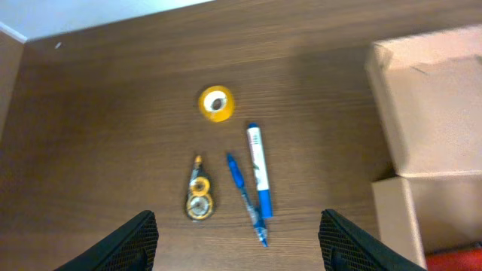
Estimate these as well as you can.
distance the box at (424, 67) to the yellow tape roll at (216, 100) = 29 cm
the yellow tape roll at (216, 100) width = 6 cm
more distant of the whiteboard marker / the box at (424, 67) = the whiteboard marker
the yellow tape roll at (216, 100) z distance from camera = 41 cm
